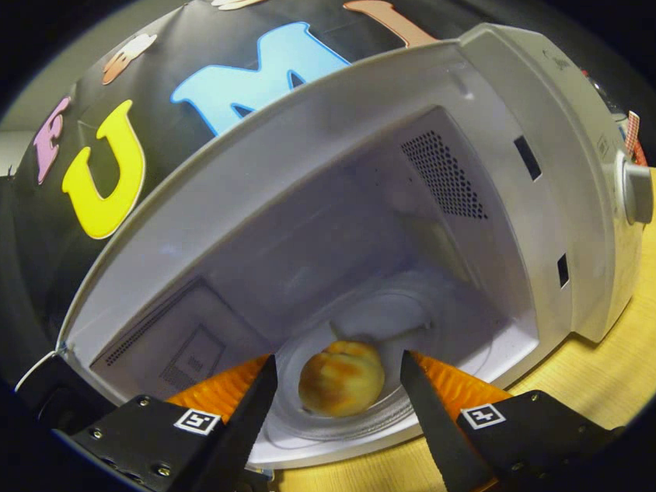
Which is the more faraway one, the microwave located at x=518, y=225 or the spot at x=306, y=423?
The spot at x=306, y=423

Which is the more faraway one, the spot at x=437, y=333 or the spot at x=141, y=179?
The spot at x=141, y=179

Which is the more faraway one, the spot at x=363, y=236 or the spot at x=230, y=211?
The spot at x=363, y=236

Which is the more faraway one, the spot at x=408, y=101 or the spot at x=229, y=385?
The spot at x=229, y=385

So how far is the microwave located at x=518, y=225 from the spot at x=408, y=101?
Approx. 8.1 centimeters

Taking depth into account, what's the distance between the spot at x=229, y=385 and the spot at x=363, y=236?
Approx. 24.5 centimeters

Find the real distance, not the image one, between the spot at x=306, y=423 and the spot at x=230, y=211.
Approx. 18.7 centimeters

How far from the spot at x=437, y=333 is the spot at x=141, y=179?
Approx. 59.4 centimeters

